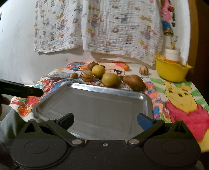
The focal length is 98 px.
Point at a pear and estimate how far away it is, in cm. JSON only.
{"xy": [111, 79], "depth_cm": 33.0}
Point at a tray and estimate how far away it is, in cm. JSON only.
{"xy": [146, 103], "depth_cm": 25.0}
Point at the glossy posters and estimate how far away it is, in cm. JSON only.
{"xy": [182, 99], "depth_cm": 28.0}
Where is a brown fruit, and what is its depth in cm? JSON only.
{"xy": [134, 82], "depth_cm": 32.0}
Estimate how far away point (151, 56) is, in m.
0.495
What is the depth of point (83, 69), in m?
0.543
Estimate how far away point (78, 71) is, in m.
0.503
